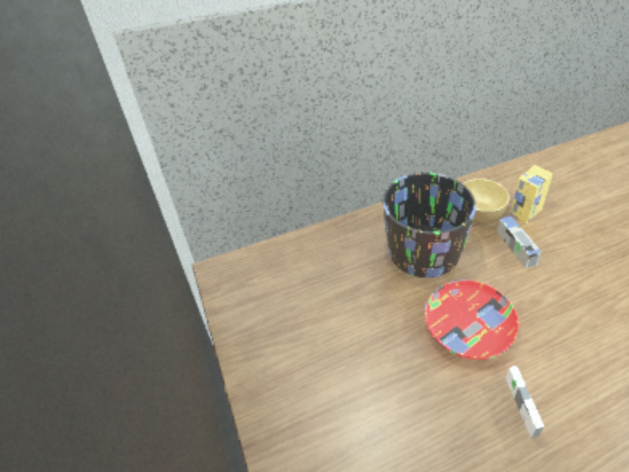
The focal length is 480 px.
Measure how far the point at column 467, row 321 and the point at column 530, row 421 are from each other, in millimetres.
157
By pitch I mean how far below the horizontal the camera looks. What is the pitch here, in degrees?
45
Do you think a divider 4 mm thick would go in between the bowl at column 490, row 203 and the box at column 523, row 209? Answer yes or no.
Yes
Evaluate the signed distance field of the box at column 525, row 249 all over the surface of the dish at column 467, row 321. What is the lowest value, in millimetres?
85
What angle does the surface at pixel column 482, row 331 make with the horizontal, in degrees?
0
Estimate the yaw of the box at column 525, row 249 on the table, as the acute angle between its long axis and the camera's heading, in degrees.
10
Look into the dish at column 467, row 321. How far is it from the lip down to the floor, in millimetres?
17
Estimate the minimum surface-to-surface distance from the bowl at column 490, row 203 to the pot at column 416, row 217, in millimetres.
32
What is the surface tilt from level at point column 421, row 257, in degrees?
84
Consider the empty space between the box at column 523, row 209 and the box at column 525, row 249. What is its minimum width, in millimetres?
36
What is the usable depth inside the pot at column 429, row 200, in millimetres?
104
